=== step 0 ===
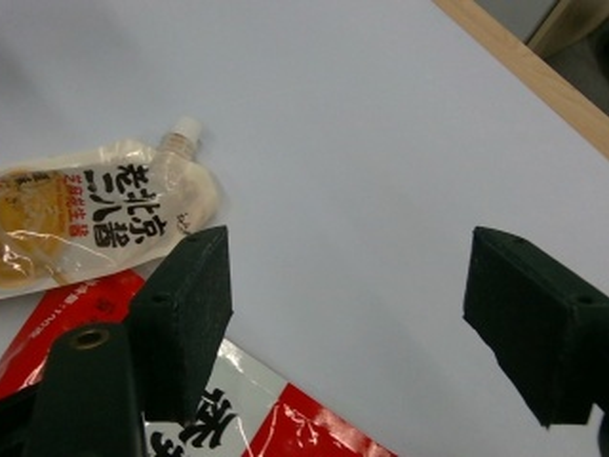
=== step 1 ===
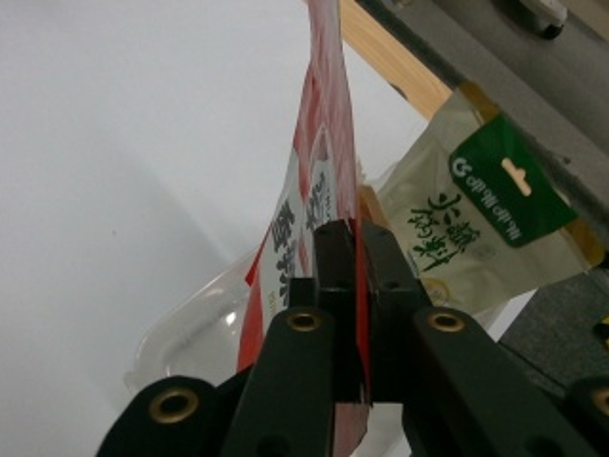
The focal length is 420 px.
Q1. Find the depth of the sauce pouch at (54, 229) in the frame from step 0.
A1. around 7.9 in

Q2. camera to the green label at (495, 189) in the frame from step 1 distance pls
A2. around 9.7 in

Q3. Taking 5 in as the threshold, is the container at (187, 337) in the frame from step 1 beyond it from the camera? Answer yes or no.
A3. yes

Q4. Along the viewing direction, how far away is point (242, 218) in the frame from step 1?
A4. around 14.1 in

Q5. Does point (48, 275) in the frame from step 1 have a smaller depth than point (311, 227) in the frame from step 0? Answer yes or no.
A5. no

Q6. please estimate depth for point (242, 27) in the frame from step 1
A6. around 17.8 in

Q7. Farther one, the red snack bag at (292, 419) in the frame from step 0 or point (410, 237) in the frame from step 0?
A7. point (410, 237) in the frame from step 0

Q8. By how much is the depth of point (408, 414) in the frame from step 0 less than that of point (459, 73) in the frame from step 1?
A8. 47.7 in

